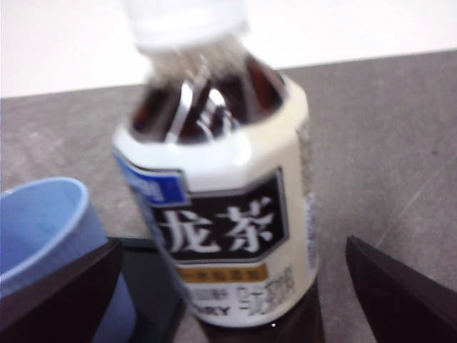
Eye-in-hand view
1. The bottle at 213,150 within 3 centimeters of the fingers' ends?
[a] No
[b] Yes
a
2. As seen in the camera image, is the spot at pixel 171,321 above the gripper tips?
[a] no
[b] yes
a
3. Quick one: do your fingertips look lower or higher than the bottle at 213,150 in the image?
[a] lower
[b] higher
a
